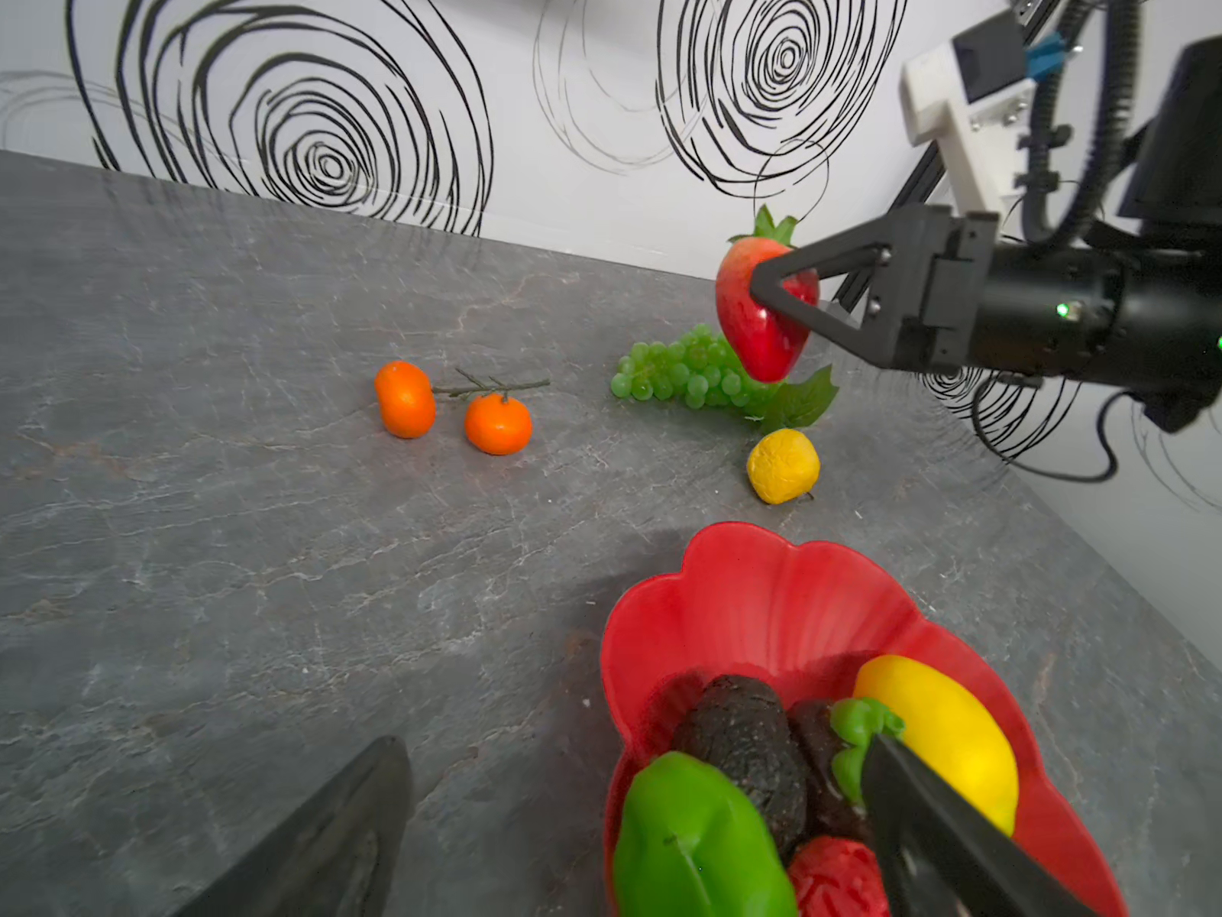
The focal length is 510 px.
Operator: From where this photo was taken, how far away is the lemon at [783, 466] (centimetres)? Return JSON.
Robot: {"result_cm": 38.9}
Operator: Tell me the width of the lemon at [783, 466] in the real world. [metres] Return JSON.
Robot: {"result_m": 0.053}
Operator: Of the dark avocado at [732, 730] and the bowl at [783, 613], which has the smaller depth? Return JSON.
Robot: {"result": "dark avocado"}
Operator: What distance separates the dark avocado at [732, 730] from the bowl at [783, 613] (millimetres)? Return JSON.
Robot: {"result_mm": 117}
